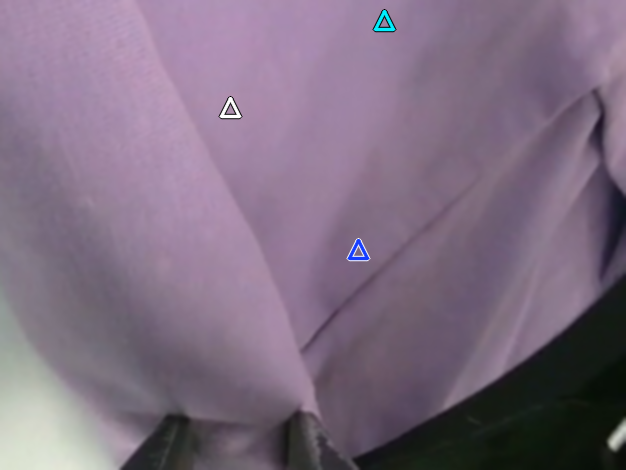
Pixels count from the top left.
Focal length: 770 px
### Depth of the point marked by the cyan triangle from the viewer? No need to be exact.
The distance from the camera to the point marked by the cyan triangle is 19 cm.

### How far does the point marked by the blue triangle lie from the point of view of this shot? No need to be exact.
The camera's distance to the point marked by the blue triangle comes out to 20 cm.

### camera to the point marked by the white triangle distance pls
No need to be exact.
From the lens, the point marked by the white triangle is about 17 cm away.

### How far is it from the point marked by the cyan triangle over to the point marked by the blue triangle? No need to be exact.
Taking depth into account, the point marked by the cyan triangle and the point marked by the blue triangle are 6 cm apart.

